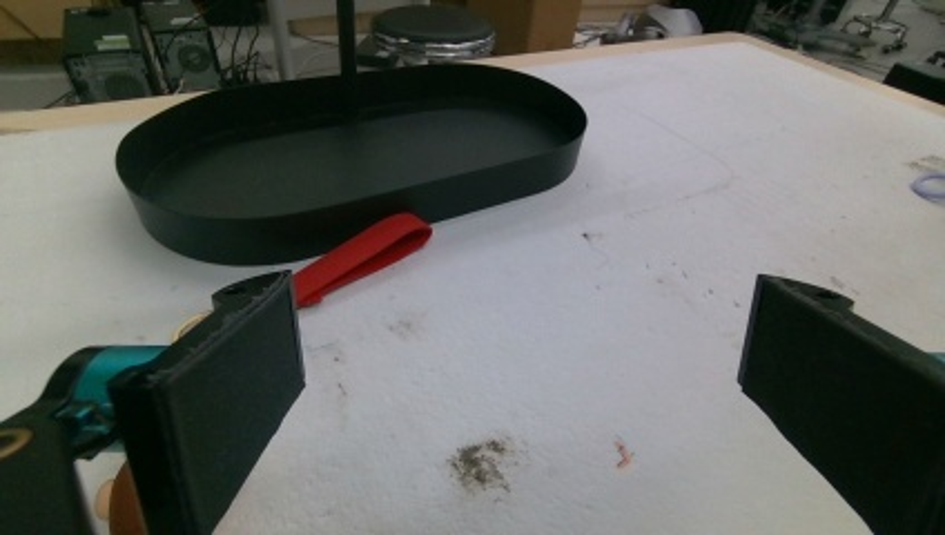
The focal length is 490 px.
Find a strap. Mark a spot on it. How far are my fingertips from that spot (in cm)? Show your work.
Where the fingertips would meet: pixel (514, 299), depth: about 11.4 cm
Strap: pixel (395, 237), depth: about 25.1 cm
Forward = object depth - fingertip depth = 25.1 - 11.4 = 13.7 cm
Right of the fingertips: about -5.0 cm
Down from the fingertips: about -2.3 cm
Total distance = sqrt(forward^2 + right^2 + down^2) = sqrt(13.7^2 + (-5.0)^2 + (-2.3)^2) = 14.8 cm
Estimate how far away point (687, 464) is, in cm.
18.8
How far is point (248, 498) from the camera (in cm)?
16.5
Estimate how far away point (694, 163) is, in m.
0.372
